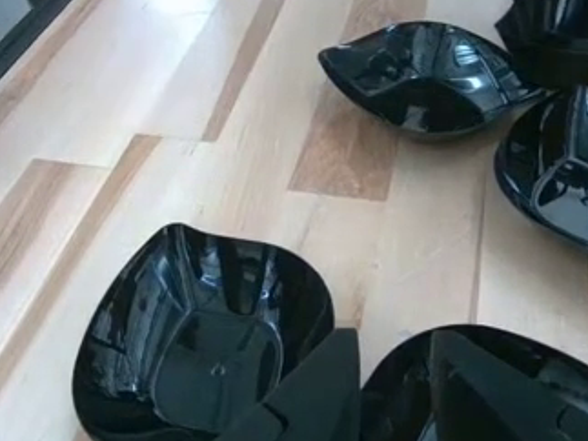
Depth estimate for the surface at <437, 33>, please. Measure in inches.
12 inches from the camera.

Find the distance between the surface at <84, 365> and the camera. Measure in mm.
Around 190 millimetres.

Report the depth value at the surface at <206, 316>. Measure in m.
Its depth is about 0.22 metres.

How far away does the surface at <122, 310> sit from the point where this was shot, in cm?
20 centimetres from the camera.

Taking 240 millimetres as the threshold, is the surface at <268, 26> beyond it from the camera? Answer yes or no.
Yes.

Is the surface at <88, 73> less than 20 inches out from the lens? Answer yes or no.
Yes.

